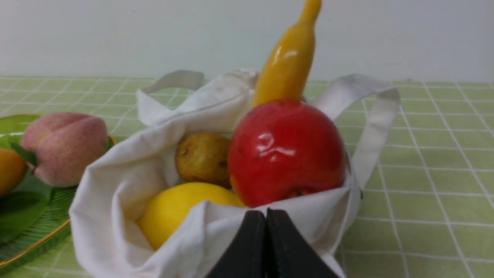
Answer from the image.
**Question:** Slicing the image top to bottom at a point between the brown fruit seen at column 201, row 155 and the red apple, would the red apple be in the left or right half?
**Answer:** Right.

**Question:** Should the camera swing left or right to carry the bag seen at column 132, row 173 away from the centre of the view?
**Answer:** Right.

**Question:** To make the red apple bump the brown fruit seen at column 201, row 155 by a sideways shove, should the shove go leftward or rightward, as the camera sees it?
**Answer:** Leftward.

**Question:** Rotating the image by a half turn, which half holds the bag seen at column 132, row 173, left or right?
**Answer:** Right.

